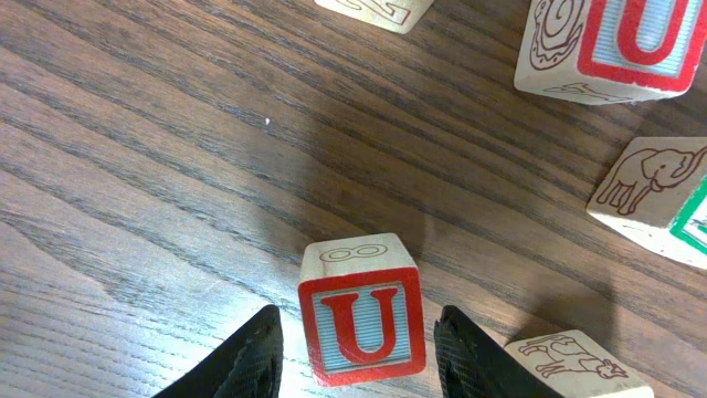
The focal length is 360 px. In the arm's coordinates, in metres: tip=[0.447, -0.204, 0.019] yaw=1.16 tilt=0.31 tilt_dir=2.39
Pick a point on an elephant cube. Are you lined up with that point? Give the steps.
Elephant cube: pixel (566, 359)
Where the gripper would land: (352, 326)
Gap right in the picture ≈ 0.070 m
Gap up in the picture ≈ -0.020 m
Picture right, in the arm's axes = (cos(yaw), sin(yaw)) = (cos(1.16), sin(1.16)) = (0.399, 0.917)
Picture up, in the arm's axes = (-sin(yaw), cos(yaw)) = (-0.917, 0.399)
Move = gap right · picture right + gap up · picture up = 0.070 · (0.399, 0.917) + (-0.020) · (-0.917, 0.399) = (0.046, 0.056) m
Goal = tip + move = (0.447, -0.204) + (0.046, 0.056) = (0.493, -0.148) m
Length of the move = √(0.046² + 0.056²) = 0.072 m
Lined up (within 0.02 m)? 0.072 ≥ 0.02, so no
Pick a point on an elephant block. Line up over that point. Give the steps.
Elephant block: pixel (649, 202)
Where the gripper would land: (352, 326)
Gap right in the picture ≈ 0.084 m
Gap up in the picture ≈ 0.033 m
Picture right, in the arm's axes = (cos(yaw), sin(yaw)) = (cos(1.16), sin(1.16)) = (0.399, 0.917)
Picture up, in the arm's axes = (-sin(yaw), cos(yaw)) = (-0.917, 0.399)
Move = gap right · picture right + gap up · picture up = 0.084 · (0.399, 0.917) + 0.033 · (-0.917, 0.399) = (0.003, 0.090) m
Goal = tip + move = (0.447, -0.204) + (0.003, 0.090) = (0.450, -0.114) m
Length of the move = √(0.003² + 0.090²) = 0.090 m
Lined up already (within 0.02 m)? 0.090 ≥ 0.02, so no
